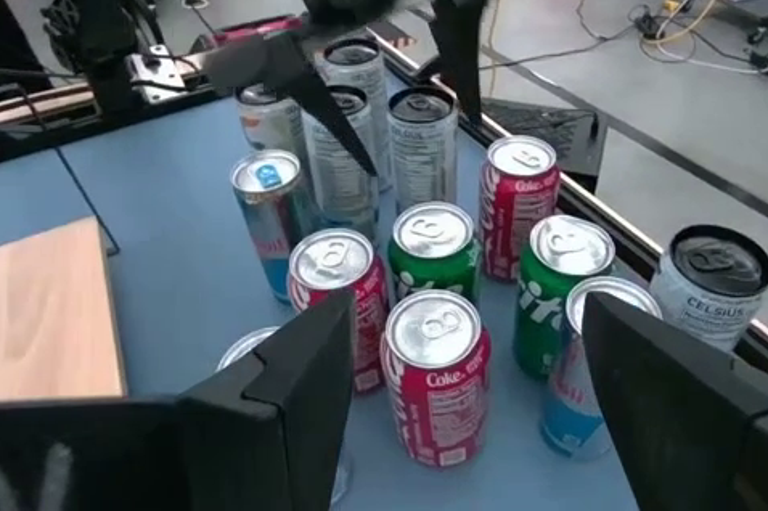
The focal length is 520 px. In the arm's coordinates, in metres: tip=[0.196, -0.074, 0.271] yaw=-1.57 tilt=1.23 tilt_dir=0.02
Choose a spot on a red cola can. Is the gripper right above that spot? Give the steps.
Red cola can: pixel (521, 172)
Going straight down, the gripper lands: below the image
Gap right in the image ≈ 0.046 m
Gap up in the image ≈ 0.261 m
Image right, in the arm's axes = (cos(yaw), sin(yaw)) = (cos(-1.57), sin(-1.57)) = (0.001, -1.000)
Image up, in the arm's axes = (-sin(yaw), cos(yaw)) = (1.000, 0.001)
Move = gap right × image right + gap up × image up = 0.046 × (0.001, -1.000) + 0.261 × (1.000, 0.001) = (0.261, -0.046) m
Goal = tip + move = (0.196, -0.074) + (0.261, -0.046) = (0.457, -0.120) m
Distance to move = √(0.261² + (-0.046)²) = 0.265 m
Lined up (within 0.02 m)? 0.265 ≥ 0.02, so no
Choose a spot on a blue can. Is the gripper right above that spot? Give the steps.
Blue can: pixel (576, 431)
Going straight down, the gripper lands: below the image
Gap right in the image ≈ 0.067 m
Gap up in the image ≈ 0.097 m
Image right, in the arm's axes = (cos(yaw), sin(yaw)) = (cos(-1.57), sin(-1.57)) = (0.001, -1.000)
Image up, in the arm's axes = (-sin(yaw), cos(yaw)) = (1.000, 0.001)
Move = gap right × image right + gap up × image up = 0.067 × (0.001, -1.000) + 0.097 × (1.000, 0.001) = (0.097, -0.067) m
Goal = tip + move = (0.196, -0.074) + (0.097, -0.067) = (0.293, -0.141) m
Distance to move = √(0.097² + (-0.067)²) = 0.118 m
Lined up (within 0.02 m)? 0.118 ≥ 0.02, so no
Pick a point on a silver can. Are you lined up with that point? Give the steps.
Silver can: pixel (714, 275)
Going straight down, the gripper lands: below the image
Gap right in the image ≈ 0.131 m
Gap up in the image ≈ 0.123 m
Image right, in the arm's axes = (cos(yaw), sin(yaw)) = (cos(-1.57), sin(-1.57)) = (0.001, -1.000)
Image up, in the arm's axes = (-sin(yaw), cos(yaw)) = (1.000, 0.001)
Move = gap right × image right + gap up × image up = 0.131 × (0.001, -1.000) + 0.123 × (1.000, 0.001) = (0.123, -0.131) m
Goal = tip + move = (0.196, -0.074) + (0.123, -0.131) = (0.319, -0.205) m
Distance to move = √(0.123² + (-0.131)²) = 0.180 m
Lined up (within 0.02 m)? 0.180 ≥ 0.02, so no
